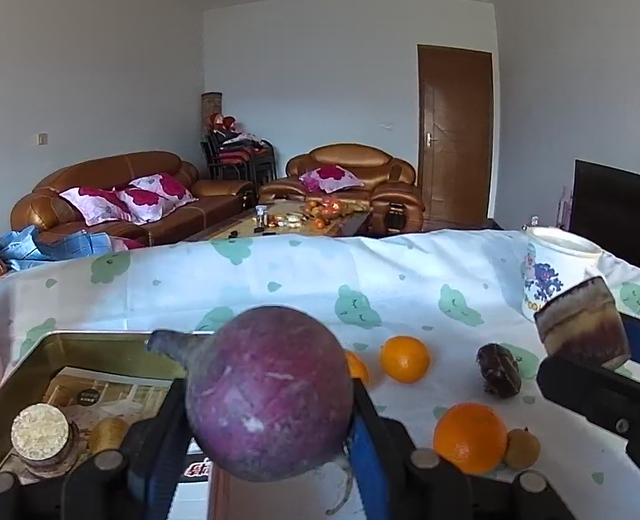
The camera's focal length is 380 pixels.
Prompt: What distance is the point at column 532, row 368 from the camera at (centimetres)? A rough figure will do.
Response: Looks like 29 centimetres.

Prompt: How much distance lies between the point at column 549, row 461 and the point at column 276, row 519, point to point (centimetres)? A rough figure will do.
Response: It's about 18 centimetres.

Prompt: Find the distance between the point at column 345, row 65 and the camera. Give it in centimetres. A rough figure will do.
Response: About 396 centimetres.

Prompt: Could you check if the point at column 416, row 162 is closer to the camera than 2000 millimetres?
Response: No

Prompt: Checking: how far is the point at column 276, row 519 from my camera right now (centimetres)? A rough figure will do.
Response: Depth: 16 centimetres.

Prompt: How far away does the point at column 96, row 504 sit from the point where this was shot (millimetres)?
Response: I'd say 51 millimetres.

